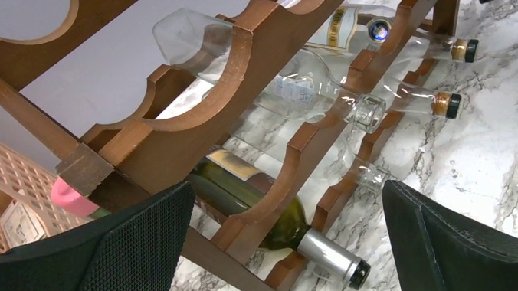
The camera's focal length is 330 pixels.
Input: How does the wine bottle at (x=229, y=182) compare with the wine rack at (x=134, y=154) in distance from the camera? Answer farther or closer.
Output: farther
Input: Which horizontal direction in the frame leads the wine bottle at (x=229, y=182) to the white label at (x=335, y=33)?
Output: right
Input: Getting the white label at (x=335, y=33) to the wine rack at (x=134, y=154) means moving it which way on screen, right or left?
Output: left
Input: Versus the white label at (x=335, y=33), is the wine rack at (x=134, y=154) closer or farther in camera depth?
Output: closer
Input: Which direction in the image, down or up, should the white label at (x=335, y=33) be moved toward the wine rack at (x=134, y=154)?
Output: down
Input: Up or down in the image: which way must the wine bottle at (x=229, y=182) move to reach the white label at (x=335, y=33)?
Output: up
